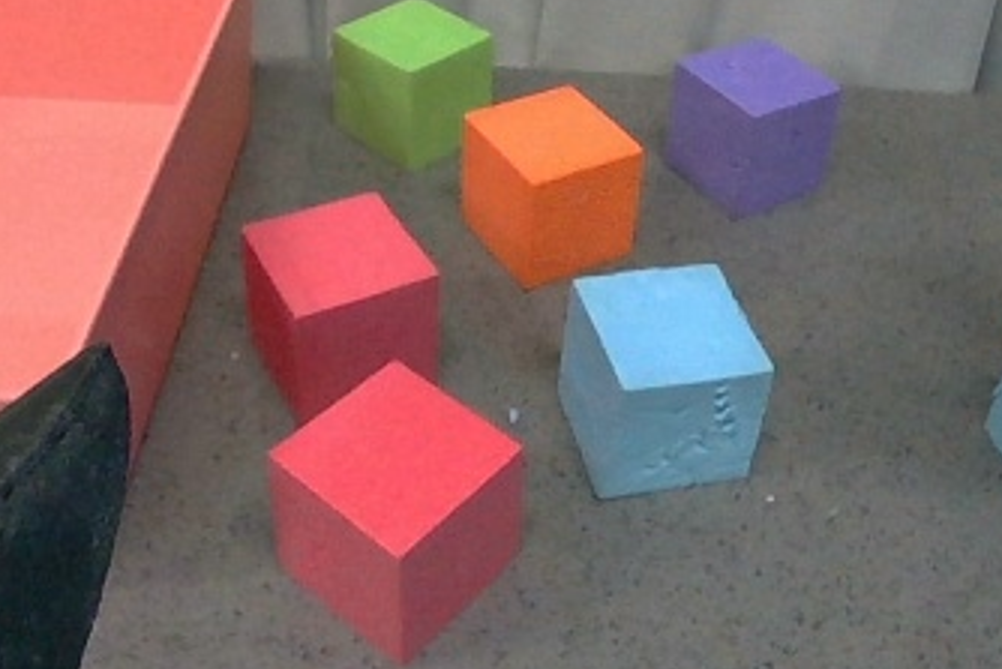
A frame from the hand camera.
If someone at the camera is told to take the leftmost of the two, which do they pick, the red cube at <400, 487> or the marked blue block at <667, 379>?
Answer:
the red cube
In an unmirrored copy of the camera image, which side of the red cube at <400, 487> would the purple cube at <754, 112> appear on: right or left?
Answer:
right
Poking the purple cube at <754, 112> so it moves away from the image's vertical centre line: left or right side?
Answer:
left
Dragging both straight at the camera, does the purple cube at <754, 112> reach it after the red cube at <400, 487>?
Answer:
yes
